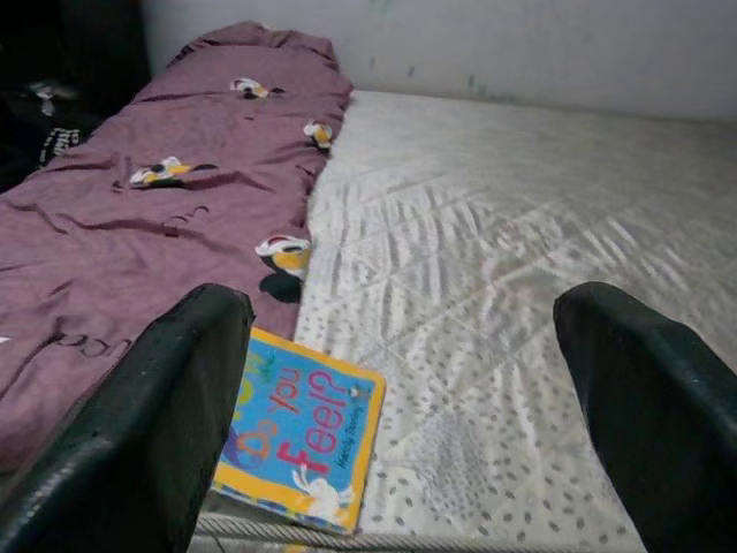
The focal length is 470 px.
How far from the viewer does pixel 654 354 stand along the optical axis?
0.070 meters

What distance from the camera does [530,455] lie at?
0.417m

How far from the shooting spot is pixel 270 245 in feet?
2.010

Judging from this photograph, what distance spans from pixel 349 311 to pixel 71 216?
41.7cm

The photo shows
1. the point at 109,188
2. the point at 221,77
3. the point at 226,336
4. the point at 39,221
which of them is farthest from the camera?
the point at 221,77

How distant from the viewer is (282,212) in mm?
684

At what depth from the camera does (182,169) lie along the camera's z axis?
79.1 centimetres

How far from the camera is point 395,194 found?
0.834 meters

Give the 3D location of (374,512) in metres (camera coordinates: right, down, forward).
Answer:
(0.005, 0.186, 0.365)

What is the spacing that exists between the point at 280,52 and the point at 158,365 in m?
1.385

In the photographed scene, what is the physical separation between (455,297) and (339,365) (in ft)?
0.651

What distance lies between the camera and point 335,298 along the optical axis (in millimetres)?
579

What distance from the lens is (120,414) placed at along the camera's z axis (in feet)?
0.188

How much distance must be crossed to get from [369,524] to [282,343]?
0.617 feet

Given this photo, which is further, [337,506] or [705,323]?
[705,323]

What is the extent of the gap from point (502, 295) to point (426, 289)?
0.100 meters

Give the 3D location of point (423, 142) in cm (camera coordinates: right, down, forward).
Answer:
(12.6, -29.6, 107.3)

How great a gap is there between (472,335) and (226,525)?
0.321 m

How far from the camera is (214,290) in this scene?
0.090 m

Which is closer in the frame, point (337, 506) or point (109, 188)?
point (337, 506)

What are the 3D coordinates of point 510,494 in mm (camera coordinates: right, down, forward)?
(117, 182, 385)

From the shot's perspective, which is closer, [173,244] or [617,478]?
[617,478]

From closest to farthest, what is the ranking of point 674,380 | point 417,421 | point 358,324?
point 674,380 < point 417,421 < point 358,324
